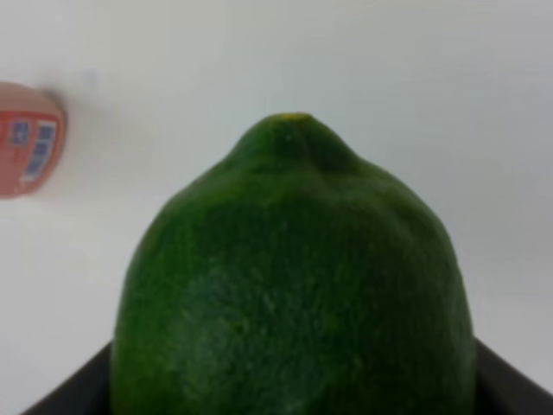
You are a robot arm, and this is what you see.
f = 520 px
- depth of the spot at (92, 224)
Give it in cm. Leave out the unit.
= 26.1
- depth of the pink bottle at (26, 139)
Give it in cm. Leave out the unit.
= 23.3
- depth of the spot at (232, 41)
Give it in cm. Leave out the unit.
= 23.4
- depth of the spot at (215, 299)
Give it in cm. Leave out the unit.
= 7.2
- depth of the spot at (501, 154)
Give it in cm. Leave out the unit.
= 21.7
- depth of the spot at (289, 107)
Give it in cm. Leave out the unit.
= 23.3
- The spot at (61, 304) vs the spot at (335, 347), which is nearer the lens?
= spot at (335, 347)
